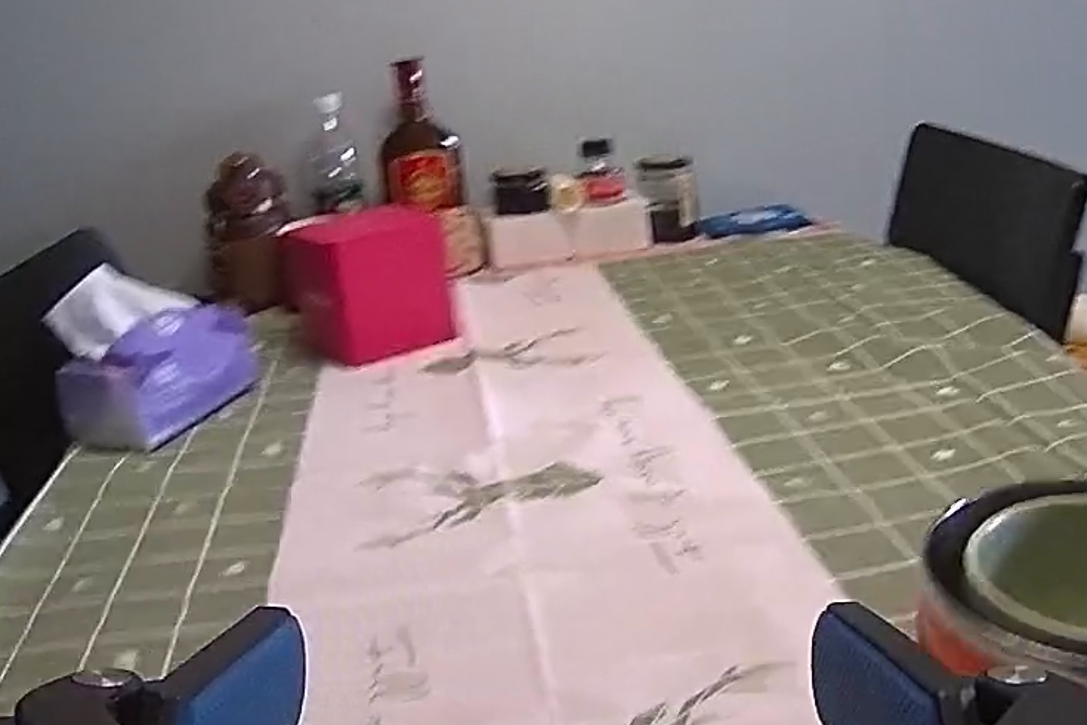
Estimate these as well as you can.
(1) If the camera pans steadily, which direction, left or right, keeps the purple tissue box located at (178, 366) in view the longest?
Solution: Left.
(2) A shout from the camera bounces off each object. Which of the bottle located at (423, 151) or the white runner located at (555, 605) sends its echo back quicker?
Solution: The white runner.
